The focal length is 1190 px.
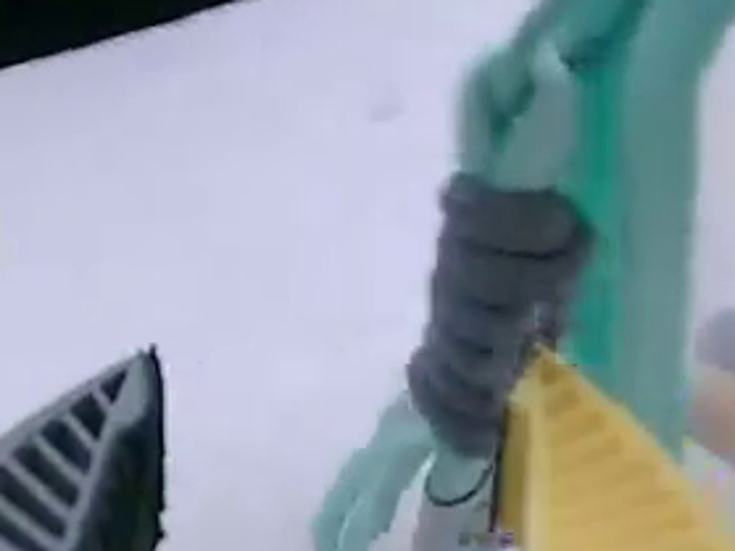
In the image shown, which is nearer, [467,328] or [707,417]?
[467,328]

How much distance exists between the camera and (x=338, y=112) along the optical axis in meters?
0.424

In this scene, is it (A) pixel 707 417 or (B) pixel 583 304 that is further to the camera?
(A) pixel 707 417

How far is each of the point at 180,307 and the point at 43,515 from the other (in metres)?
0.266

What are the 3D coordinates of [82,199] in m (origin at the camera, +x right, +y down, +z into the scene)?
(-0.100, -0.026, 0.412)

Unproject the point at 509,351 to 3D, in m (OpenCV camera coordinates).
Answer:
(0.016, 0.008, 0.137)

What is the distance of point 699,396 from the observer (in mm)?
322

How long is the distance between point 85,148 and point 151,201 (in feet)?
0.150

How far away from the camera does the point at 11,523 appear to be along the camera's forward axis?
0.328 feet

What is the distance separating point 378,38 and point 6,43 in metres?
0.384

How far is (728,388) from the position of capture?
0.322 metres

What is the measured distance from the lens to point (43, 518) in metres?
0.102

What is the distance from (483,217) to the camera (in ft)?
0.427

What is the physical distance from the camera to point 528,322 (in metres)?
0.135

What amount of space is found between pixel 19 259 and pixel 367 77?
141 millimetres

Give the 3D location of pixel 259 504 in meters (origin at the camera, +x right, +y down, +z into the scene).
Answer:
(-0.028, 0.058, 0.312)

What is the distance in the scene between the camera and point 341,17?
466mm

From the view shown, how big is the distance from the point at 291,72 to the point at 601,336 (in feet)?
1.060

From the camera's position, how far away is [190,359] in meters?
0.350

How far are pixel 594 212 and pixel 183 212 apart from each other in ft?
0.909
